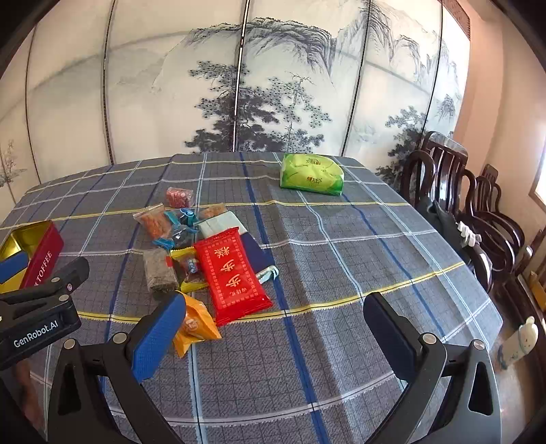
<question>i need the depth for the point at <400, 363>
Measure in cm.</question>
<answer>6.0 cm from the camera.</answer>
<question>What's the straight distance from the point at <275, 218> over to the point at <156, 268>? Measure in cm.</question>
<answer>Roughly 20.7 cm in a straight line.</answer>
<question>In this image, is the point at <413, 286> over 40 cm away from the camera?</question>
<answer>no</answer>
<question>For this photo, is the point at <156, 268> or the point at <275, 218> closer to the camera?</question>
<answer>The nearer one is the point at <156, 268>.</answer>
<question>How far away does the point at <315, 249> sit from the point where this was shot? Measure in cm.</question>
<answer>31.1 cm.</answer>
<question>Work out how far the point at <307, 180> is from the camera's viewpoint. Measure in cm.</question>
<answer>That's 42.4 cm.</answer>
